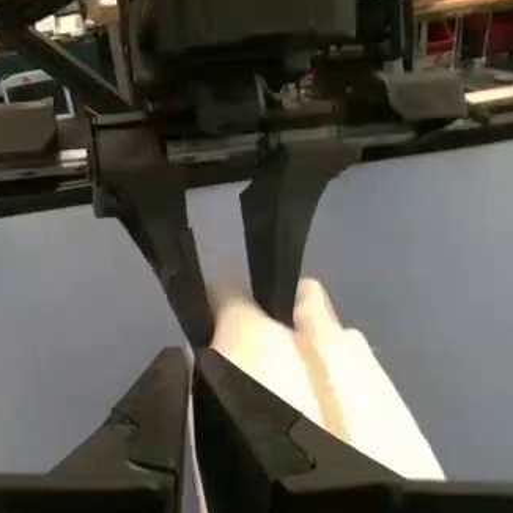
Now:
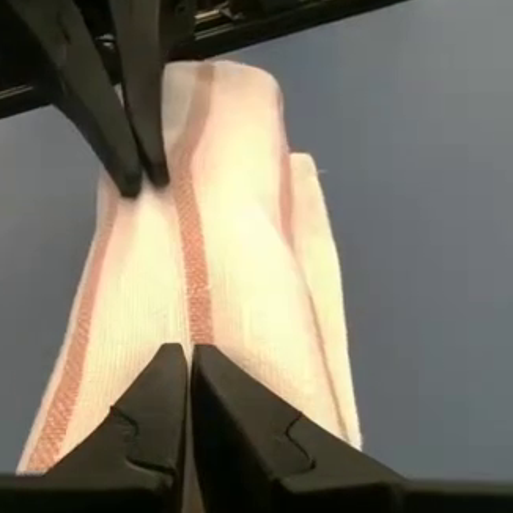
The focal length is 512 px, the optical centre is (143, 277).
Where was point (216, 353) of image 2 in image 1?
on the gripper
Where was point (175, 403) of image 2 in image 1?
on the gripper
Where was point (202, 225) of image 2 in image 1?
hidden
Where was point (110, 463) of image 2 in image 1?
on the gripper
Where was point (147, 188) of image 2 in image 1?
hidden
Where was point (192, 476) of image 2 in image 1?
on the gripper
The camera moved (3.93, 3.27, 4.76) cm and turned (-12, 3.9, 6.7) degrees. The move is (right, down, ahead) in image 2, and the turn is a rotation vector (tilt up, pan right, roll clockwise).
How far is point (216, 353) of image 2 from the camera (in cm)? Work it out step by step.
Match in image 1: it moves with the camera, so can't triangulate
Estimated depth ≈ 10.0 cm
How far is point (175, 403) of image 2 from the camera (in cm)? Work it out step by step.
Match in image 1: it moves with the camera, so can't triangulate
Estimated depth ≈ 7.8 cm
